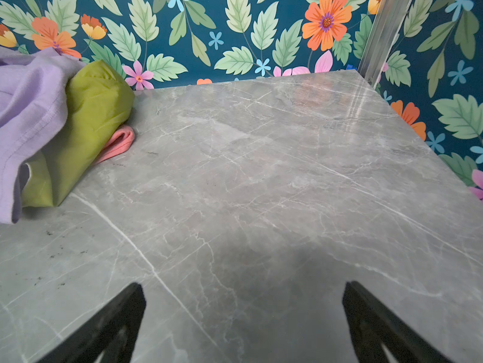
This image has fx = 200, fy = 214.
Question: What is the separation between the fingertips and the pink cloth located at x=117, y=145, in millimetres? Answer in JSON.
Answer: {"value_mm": 269}

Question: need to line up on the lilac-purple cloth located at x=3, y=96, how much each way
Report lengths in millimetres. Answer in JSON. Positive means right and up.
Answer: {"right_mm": -277, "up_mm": 58}

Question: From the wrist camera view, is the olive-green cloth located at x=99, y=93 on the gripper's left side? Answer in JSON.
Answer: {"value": true}

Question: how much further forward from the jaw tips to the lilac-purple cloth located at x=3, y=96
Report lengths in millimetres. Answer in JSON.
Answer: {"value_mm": 192}

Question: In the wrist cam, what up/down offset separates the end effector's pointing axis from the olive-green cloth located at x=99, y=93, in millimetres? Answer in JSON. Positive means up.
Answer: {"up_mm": 56}

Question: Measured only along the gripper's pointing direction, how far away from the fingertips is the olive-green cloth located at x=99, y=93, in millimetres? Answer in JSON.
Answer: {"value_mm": 234}

